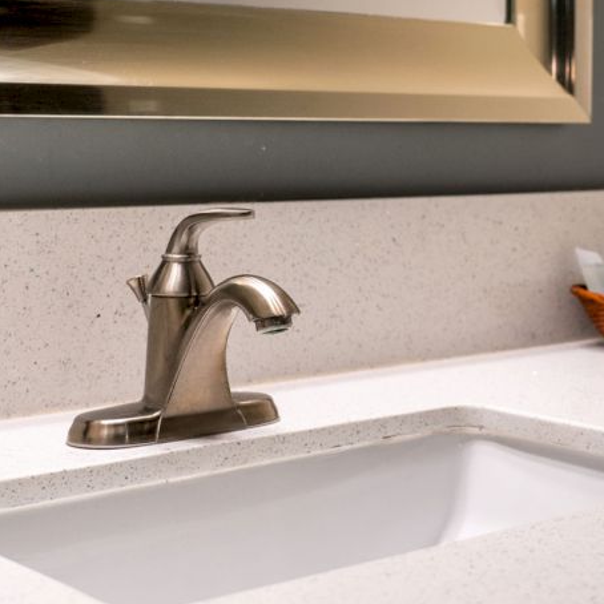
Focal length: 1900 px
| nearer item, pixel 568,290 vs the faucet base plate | The faucet base plate |
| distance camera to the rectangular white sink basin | 1.31 m |
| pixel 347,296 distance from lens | 1.51 m |
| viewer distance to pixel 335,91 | 1.53 m |
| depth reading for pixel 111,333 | 1.37 m |
